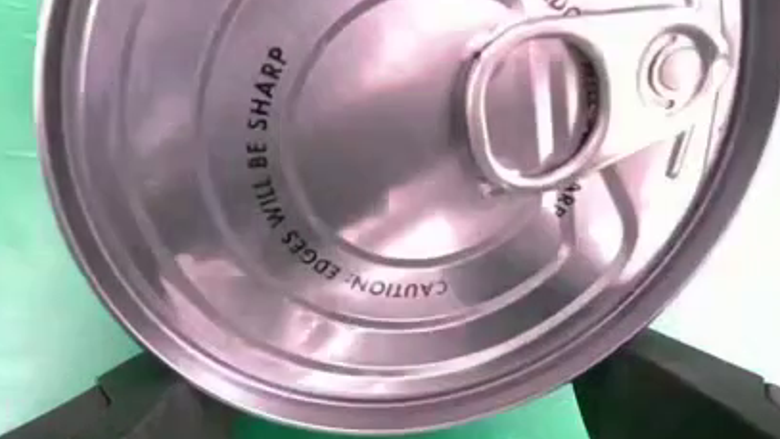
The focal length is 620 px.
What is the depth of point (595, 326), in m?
0.084
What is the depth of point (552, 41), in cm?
7.4
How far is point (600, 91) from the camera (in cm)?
7.5
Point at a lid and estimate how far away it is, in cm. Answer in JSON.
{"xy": [409, 87], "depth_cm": 7.5}
